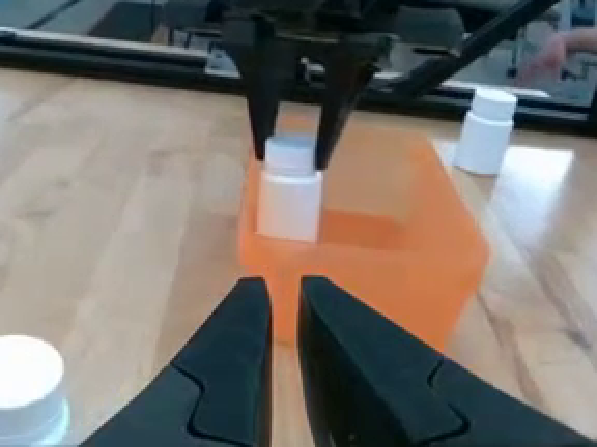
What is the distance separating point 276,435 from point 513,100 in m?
0.41

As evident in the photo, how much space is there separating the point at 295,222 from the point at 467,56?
401mm

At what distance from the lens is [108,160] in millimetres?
535

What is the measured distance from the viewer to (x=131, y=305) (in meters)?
0.37

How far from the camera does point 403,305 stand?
1.148 feet

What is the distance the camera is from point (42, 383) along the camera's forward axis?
0.703ft

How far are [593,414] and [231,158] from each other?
333 mm

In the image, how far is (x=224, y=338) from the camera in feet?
0.27

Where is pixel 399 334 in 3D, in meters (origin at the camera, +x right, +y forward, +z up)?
(0.012, 0.085, -0.013)

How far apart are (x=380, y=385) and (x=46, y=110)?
1.997 ft

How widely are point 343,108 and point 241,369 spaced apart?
0.34 m

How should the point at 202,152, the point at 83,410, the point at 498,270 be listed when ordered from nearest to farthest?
the point at 83,410 → the point at 498,270 → the point at 202,152

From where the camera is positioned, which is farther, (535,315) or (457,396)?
(535,315)

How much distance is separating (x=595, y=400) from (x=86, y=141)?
1.373 feet

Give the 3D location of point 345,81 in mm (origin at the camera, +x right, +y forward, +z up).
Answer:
(26, 392, 83)

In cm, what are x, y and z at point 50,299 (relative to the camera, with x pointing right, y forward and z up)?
(-14.0, 36.7, -4.3)

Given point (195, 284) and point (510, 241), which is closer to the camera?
point (195, 284)

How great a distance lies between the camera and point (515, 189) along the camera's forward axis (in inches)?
23.68

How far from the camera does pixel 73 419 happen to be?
0.30 metres

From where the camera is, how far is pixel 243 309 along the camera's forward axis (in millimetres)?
92

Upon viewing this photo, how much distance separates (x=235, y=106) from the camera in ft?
2.27

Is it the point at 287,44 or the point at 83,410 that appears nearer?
the point at 83,410

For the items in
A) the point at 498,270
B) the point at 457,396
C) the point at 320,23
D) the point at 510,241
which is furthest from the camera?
the point at 510,241
